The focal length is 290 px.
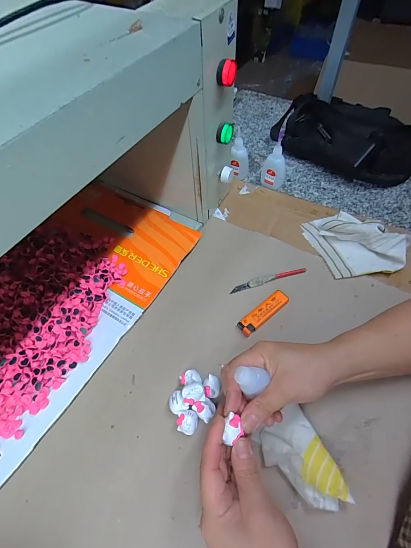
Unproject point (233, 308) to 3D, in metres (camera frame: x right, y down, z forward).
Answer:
(0.041, 0.050, 0.420)

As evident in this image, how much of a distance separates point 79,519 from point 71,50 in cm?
44.2

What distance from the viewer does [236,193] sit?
1.837 feet

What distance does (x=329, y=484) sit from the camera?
0.284 metres

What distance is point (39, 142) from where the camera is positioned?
7.77 inches

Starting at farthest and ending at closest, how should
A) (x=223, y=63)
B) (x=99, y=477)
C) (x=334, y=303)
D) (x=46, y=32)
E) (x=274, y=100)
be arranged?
(x=274, y=100)
(x=334, y=303)
(x=223, y=63)
(x=99, y=477)
(x=46, y=32)

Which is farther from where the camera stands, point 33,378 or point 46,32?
point 33,378

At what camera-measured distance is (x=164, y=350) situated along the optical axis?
0.392 metres

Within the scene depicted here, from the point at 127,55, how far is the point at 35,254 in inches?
12.58

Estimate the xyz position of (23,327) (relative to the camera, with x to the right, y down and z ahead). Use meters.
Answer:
(-0.241, 0.071, 0.383)

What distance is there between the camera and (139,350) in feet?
1.277

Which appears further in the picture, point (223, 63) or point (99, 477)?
point (223, 63)

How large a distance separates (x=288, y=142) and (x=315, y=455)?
552 millimetres

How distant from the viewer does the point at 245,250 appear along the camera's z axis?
1.585 feet

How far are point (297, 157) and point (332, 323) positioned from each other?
0.392 meters

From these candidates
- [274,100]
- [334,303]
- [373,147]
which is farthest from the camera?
[274,100]

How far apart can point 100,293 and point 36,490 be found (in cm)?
22.8

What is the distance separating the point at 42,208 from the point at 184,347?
248 millimetres

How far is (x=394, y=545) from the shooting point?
0.266 m

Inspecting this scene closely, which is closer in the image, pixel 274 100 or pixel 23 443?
pixel 23 443

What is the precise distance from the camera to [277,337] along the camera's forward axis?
0.396 m

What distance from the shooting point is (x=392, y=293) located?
1.402 ft

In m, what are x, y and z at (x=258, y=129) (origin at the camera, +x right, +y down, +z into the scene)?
(0.128, -0.348, 0.701)
